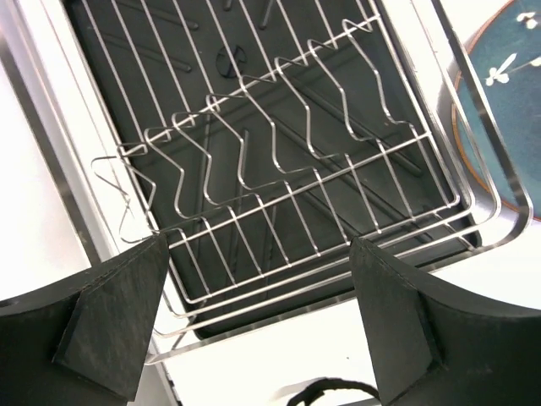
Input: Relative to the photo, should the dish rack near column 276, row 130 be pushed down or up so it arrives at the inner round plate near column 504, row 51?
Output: Up.
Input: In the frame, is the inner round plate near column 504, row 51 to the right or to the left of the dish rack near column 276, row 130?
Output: Right.
